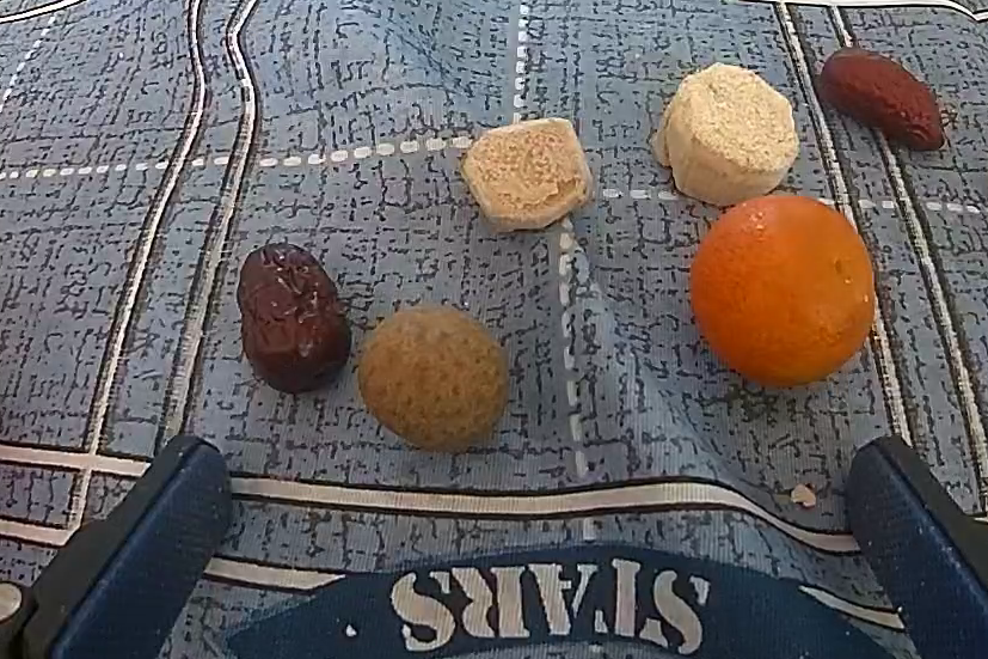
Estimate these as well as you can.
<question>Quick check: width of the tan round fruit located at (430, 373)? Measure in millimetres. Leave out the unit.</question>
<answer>23</answer>
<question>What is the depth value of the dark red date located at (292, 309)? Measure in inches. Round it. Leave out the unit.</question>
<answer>5</answer>
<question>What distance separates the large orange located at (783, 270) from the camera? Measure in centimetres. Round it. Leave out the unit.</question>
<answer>11</answer>
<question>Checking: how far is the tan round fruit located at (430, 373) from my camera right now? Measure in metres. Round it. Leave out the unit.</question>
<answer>0.11</answer>
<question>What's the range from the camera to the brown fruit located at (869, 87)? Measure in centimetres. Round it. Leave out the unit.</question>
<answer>15</answer>
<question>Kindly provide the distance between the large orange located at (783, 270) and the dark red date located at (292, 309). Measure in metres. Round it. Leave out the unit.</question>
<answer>0.08</answer>
